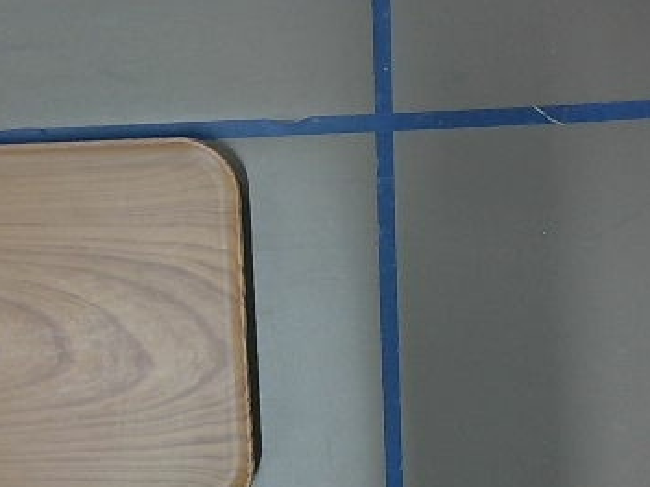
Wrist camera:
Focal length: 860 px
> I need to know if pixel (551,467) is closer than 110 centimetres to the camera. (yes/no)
yes
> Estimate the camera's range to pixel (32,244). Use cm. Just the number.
48.9
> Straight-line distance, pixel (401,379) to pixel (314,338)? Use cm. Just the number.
5.6
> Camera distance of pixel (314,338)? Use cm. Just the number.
49.6
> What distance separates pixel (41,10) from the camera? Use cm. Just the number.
47.2
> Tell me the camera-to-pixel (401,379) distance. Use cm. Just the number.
49.9
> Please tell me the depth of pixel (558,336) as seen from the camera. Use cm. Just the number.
49.4
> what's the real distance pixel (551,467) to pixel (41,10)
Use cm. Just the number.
38.8
